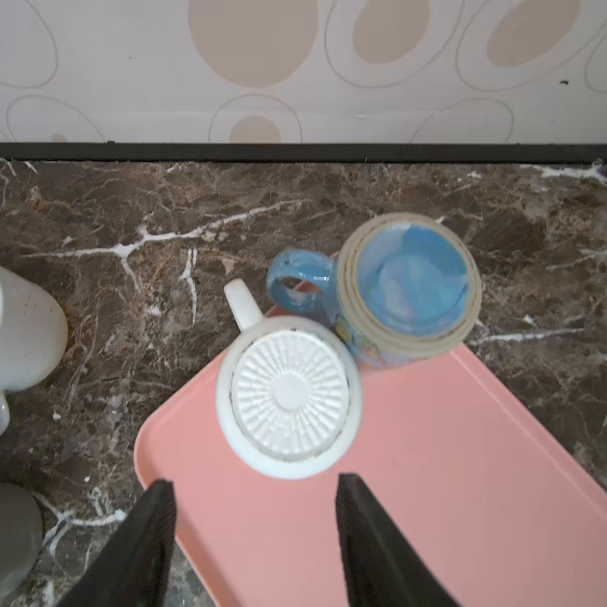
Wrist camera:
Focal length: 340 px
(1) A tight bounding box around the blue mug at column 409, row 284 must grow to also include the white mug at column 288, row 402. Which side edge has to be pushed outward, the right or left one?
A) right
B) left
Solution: B
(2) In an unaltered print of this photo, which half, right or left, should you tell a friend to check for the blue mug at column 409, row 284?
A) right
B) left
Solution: A
